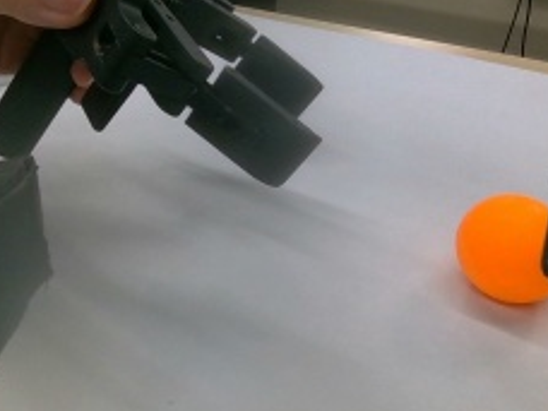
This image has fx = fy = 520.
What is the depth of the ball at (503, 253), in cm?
18.9
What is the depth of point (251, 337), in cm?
18.5
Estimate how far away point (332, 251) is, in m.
0.226
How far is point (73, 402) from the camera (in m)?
0.164
